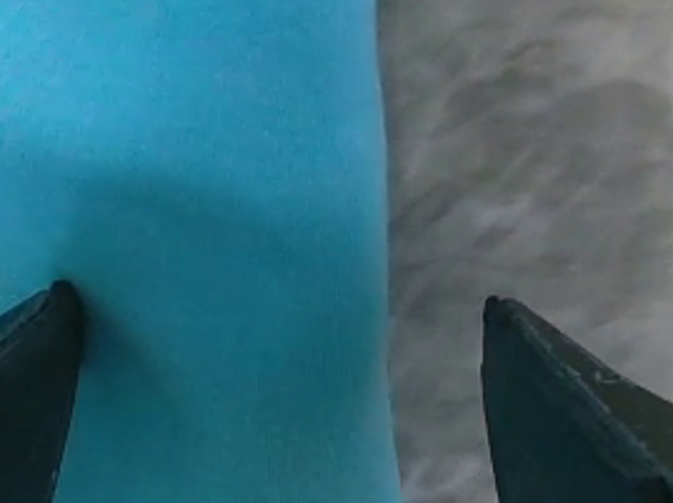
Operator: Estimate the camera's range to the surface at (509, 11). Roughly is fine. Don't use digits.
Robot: one hundred forty-nine millimetres
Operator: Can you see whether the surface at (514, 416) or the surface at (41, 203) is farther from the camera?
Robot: the surface at (41, 203)
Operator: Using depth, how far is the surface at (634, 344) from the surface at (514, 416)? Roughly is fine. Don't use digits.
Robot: fifty-three millimetres
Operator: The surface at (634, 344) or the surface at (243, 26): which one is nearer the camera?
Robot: the surface at (243, 26)
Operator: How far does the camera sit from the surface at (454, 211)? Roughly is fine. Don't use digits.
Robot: one hundred fifty-eight millimetres
